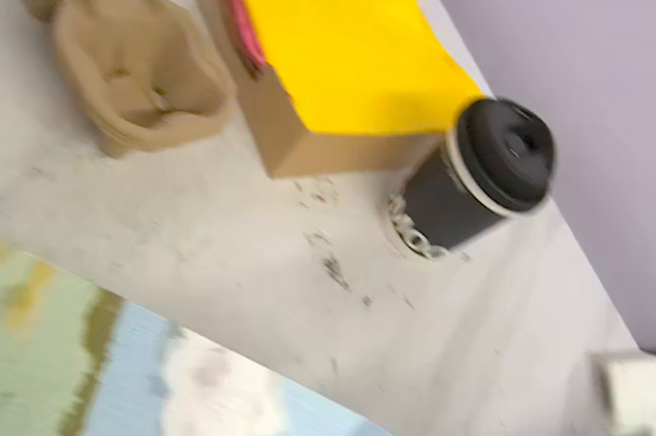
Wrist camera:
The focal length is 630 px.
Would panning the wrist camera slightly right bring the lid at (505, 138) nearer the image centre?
yes

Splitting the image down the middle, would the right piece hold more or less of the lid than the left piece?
more

